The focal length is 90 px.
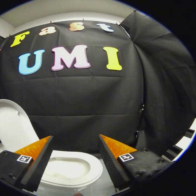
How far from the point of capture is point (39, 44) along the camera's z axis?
25.29 inches

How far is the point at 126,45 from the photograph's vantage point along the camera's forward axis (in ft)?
2.837

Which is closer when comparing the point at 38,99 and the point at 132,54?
the point at 38,99

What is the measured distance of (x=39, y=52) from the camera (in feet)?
2.138

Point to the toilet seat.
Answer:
(73, 167)

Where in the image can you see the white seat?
(89, 170)

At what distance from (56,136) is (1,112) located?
2.087ft

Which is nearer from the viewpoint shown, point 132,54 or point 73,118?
point 73,118

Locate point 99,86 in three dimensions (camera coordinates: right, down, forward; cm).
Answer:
(1.4, -11.8, 80.0)

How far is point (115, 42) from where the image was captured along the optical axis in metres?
0.829

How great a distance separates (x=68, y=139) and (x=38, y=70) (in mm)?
859

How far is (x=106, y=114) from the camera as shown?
0.831m

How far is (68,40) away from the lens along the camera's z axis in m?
0.716

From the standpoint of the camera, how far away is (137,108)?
911 mm

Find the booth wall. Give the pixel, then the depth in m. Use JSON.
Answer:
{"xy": [73, 103], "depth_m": 0.757}

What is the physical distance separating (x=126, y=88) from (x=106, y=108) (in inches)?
12.24

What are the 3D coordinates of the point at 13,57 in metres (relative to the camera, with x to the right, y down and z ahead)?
(-0.964, -0.604, 0.557)

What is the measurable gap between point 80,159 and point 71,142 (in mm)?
427

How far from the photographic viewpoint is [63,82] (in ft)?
2.388

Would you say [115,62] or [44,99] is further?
[115,62]
